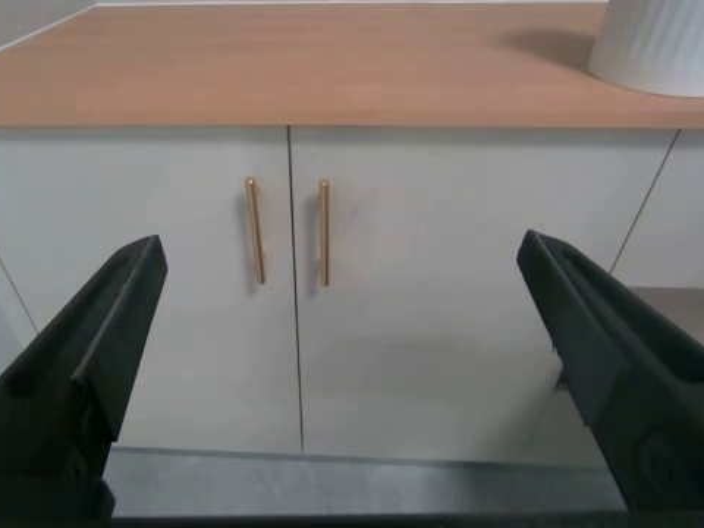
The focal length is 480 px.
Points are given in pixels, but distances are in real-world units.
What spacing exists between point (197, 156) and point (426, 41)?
0.409 metres

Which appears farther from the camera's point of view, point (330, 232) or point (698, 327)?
point (698, 327)

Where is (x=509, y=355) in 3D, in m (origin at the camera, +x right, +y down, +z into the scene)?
(0.233, 0.137, 0.735)

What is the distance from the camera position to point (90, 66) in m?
0.599

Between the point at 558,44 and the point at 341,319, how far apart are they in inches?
19.85

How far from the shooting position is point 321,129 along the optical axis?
1.641ft

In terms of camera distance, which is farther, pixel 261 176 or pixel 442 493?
pixel 442 493

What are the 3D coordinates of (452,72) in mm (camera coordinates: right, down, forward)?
(120, -232, 595)

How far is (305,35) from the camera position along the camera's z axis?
74.3 cm

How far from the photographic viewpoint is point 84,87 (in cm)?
52.7

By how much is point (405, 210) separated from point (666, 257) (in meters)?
0.336

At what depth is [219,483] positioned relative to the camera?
95.2cm

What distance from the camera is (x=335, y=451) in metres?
0.903

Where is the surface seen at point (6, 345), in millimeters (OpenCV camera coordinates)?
(-515, 121, 665)

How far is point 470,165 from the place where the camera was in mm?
533

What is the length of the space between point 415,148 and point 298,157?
0.413ft

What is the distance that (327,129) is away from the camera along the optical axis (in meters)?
0.500

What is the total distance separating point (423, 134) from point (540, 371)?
17.65 inches

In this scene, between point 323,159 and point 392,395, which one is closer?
point 323,159

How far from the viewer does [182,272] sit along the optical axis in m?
0.618

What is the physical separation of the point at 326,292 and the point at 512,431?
1.524 ft

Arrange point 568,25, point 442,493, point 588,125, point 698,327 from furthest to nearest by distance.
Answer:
point 442,493, point 568,25, point 698,327, point 588,125

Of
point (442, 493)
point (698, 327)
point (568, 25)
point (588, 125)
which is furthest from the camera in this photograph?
point (442, 493)
